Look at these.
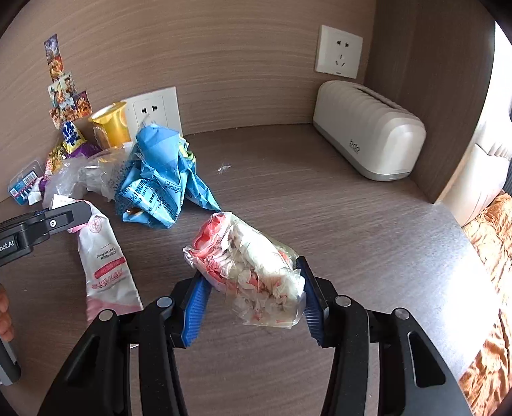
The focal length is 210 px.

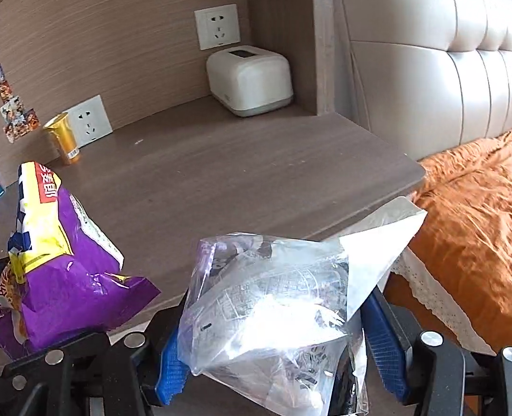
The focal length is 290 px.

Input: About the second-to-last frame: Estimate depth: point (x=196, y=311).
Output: 3.2 inches
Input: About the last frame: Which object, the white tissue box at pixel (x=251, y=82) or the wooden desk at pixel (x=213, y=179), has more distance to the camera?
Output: the white tissue box
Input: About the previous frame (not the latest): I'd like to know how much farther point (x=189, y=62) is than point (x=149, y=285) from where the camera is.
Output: 3.2 inches
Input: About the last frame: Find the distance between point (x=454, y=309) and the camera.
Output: 20.1 inches
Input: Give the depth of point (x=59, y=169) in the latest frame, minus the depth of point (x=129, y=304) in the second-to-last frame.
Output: 13.7 inches
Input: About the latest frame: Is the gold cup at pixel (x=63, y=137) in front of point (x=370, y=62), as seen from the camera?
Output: yes
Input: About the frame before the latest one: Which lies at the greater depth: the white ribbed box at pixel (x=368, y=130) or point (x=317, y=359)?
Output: the white ribbed box at pixel (x=368, y=130)
